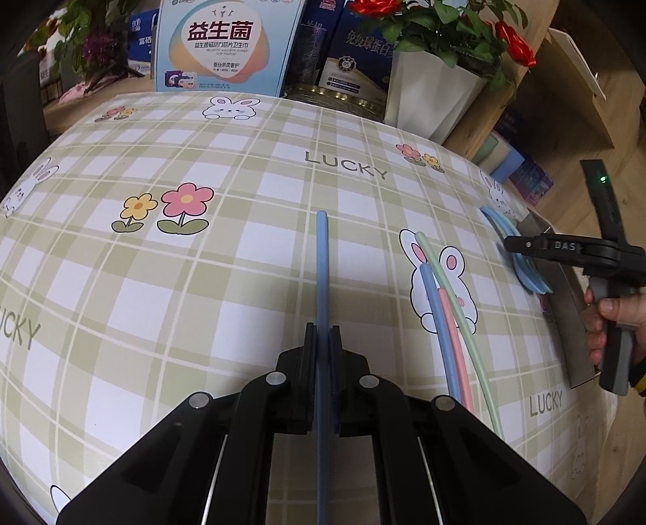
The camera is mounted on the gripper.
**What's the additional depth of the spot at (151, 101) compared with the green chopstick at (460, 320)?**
84 millimetres.

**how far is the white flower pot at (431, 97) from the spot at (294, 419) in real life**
441 millimetres.

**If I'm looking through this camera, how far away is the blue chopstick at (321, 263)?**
158 millimetres.

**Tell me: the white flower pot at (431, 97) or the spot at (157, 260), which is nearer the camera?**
The spot at (157, 260).

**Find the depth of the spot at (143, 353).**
97 millimetres.

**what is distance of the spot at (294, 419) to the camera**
64 millimetres.

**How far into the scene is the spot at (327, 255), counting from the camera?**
163 millimetres.

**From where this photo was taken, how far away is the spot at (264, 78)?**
344 millimetres.

